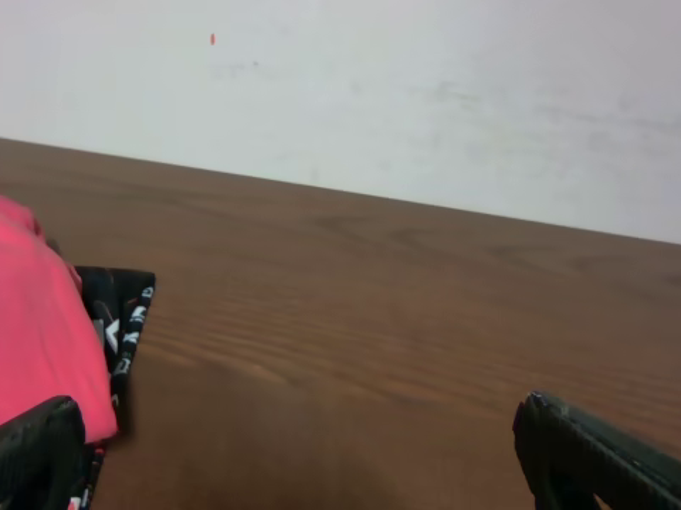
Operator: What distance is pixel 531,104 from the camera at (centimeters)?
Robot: 54.5 cm.
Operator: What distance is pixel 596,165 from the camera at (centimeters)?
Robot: 57.6 cm.
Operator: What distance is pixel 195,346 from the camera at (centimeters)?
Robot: 33.5 cm.
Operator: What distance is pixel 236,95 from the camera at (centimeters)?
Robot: 56.2 cm.
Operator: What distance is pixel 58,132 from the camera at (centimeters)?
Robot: 60.4 cm.
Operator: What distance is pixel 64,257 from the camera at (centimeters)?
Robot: 40.0 cm.
